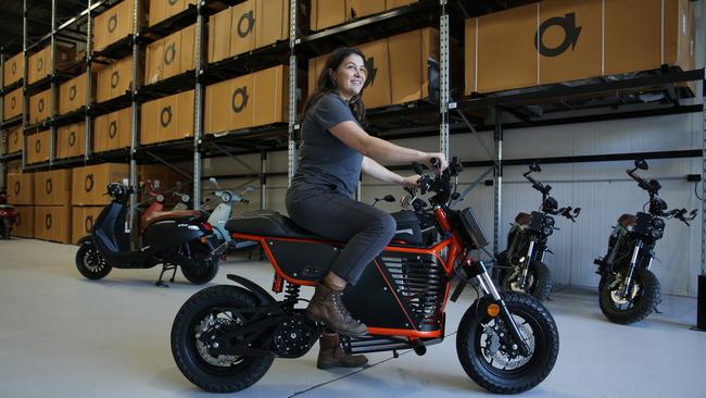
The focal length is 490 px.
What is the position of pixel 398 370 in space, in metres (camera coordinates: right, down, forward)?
(0.20, 0.75, 2.12)

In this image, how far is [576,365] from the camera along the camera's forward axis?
2.18 m

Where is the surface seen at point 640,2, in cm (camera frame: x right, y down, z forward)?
(178, -121, 301)

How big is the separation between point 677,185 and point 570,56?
143 cm

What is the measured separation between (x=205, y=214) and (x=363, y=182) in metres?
1.98

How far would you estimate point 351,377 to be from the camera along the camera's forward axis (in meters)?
2.03

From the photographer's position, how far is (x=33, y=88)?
972cm

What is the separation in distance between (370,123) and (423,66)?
93cm

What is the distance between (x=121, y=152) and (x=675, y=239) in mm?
6968

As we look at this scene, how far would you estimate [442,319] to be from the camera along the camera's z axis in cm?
189

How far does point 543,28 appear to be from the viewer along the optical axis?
3393 mm

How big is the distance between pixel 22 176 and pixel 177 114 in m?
5.38

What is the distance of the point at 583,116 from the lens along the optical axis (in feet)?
13.6

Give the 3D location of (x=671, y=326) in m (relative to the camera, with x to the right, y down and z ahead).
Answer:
(1.86, 0.74, 2.84)

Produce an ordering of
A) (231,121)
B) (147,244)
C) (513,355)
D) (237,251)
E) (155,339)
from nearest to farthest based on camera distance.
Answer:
(513,355), (155,339), (147,244), (231,121), (237,251)

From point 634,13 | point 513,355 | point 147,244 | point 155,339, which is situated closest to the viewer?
point 513,355

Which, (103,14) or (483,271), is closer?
(483,271)

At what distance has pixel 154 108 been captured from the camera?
6.50 meters

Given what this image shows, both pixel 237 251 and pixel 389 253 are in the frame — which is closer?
pixel 389 253

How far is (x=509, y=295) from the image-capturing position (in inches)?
73.6

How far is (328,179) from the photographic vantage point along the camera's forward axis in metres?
1.84

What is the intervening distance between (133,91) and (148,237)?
11.6 feet
